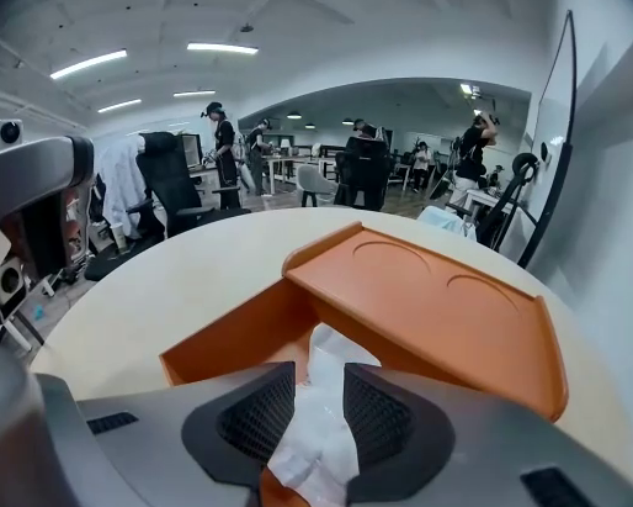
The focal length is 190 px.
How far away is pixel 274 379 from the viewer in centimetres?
7.7

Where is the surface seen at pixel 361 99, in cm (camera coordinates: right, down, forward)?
(115.4, -406.2, 407.6)

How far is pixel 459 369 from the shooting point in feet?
0.295

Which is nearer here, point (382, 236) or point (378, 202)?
point (382, 236)

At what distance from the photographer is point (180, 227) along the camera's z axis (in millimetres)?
1076

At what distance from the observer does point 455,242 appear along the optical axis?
1.380ft

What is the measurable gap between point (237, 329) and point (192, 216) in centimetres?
110.9

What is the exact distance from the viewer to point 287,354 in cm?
17.7

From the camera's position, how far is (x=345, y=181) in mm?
1680

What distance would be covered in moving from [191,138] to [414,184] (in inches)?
218.72

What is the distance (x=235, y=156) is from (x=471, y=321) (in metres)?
2.911

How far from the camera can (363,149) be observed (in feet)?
4.664

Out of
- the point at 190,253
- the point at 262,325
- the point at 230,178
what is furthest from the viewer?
the point at 230,178

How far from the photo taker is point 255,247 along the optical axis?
14.35 inches

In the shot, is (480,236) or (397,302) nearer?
(397,302)

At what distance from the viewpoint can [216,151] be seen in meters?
2.114

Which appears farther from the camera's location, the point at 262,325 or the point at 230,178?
the point at 230,178

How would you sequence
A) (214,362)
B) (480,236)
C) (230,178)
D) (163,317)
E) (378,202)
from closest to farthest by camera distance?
(214,362), (163,317), (480,236), (378,202), (230,178)

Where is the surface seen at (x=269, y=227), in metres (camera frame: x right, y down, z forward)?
(-0.116, -0.064, 0.446)

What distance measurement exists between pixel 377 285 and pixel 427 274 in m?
0.062

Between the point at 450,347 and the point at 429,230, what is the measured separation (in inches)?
17.76

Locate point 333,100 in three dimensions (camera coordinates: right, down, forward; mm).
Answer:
(425, -4051, 4182)

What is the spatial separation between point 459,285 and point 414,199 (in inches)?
187.69
